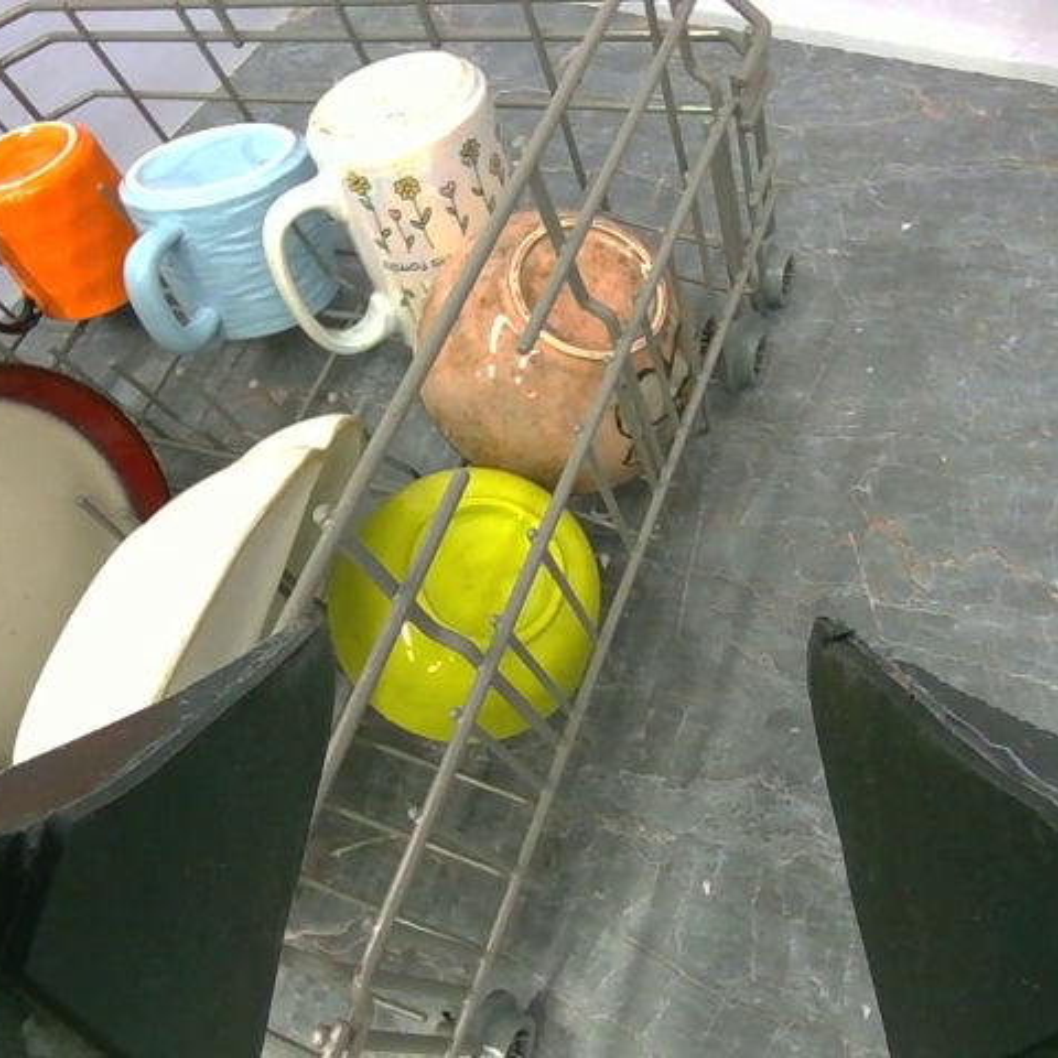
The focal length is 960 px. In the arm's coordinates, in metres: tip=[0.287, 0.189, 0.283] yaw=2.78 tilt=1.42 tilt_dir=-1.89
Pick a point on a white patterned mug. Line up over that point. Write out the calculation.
White patterned mug: pixel (406, 148)
Going straight down, the gripper lands at: (745, 909)
Offset right in the image ≈ -0.103 m
Offset up in the image ≈ 0.286 m
Image right, in the arm's axes = (cos(yaw), sin(yaw)) = (cos(2.78), sin(2.78)) = (-0.935, 0.354)
Image up, in the arm's axes = (-sin(yaw), cos(yaw)) = (-0.354, -0.935)
Move = offset right × image right + offset up × image up = -0.103 × (-0.935, 0.354) + 0.286 × (-0.354, -0.935) = (-0.005, -0.304) m
New position = tip + move = (0.287, 0.189) + (-0.005, -0.304) = (0.282, -0.115) m
Length of the move = √((-0.005)² + (-0.304)²) = 0.304 m
Lined up to begin with (within 0.02 m)? 0.304 ≥ 0.02, so no
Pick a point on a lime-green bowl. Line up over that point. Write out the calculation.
Lime-green bowl: pixel (483, 552)
Going straight down, the gripper lands at: (745, 909)
Offset right in the image ≈ -0.075 m
Offset up in the image ≈ 0.112 m
Image right, in the arm's axes = (cos(yaw), sin(yaw)) = (cos(2.78), sin(2.78)) = (-0.935, 0.354)
Image up, in the arm's axes = (-sin(yaw), cos(yaw)) = (-0.354, -0.935)
Move = offset right × image right + offset up × image up = -0.075 × (-0.935, 0.354) + 0.112 × (-0.354, -0.935) = (0.030, -0.131) m
New position = tip + move = (0.287, 0.189) + (0.030, -0.131) = (0.317, 0.058) m
Length of the move = √(0.030² + (-0.131)²) = 0.134 m
Lined up to begin with (within 0.02 m)? 0.134 ≥ 0.02, so no
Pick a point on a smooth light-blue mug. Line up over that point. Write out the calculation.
Smooth light-blue mug: pixel (203, 186)
Going straight down, the gripper lands at: (745, 909)
Offset right in the image ≈ -0.231 m
Offset up in the image ≈ 0.334 m
Image right, in the arm's axes = (cos(yaw), sin(yaw)) = (cos(2.78), sin(2.78)) = (-0.935, 0.354)
Image up, in the arm's axes = (-sin(yaw), cos(yaw)) = (-0.354, -0.935)
Move = offset right × image right + offset up × image up = -0.231 × (-0.935, 0.354) + 0.334 × (-0.354, -0.935) = (0.098, -0.394) m
New position = tip + move = (0.287, 0.189) + (0.098, -0.394) = (0.385, -0.205) m
Length of the move = √(0.098² + (-0.394)²) = 0.406 m
Lined up to begin with (within 0.02 m)? 0.406 ≥ 0.02, so no
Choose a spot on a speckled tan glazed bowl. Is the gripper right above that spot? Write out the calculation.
Speckled tan glazed bowl: pixel (510, 402)
Going straight down, the gripper lands at: (745, 909)
Offset right in the image ≈ -0.067 m
Offset up in the image ≈ 0.176 m
Image right, in the arm's axes = (cos(yaw), sin(yaw)) = (cos(2.78), sin(2.78)) = (-0.935, 0.354)
Image up, in the arm's axes = (-sin(yaw), cos(yaw)) = (-0.354, -0.935)
Move = offset right × image right + offset up × image up = -0.067 × (-0.935, 0.354) + 0.176 × (-0.354, -0.935) = (0.000, -0.188) m
New position = tip + move = (0.287, 0.189) + (0.000, -0.188) = (0.287, 0.001) m
Length of the move = √(0.000² + (-0.188)²) = 0.188 m
Lined up (within 0.02 m)? 0.188 ≥ 0.02, so no
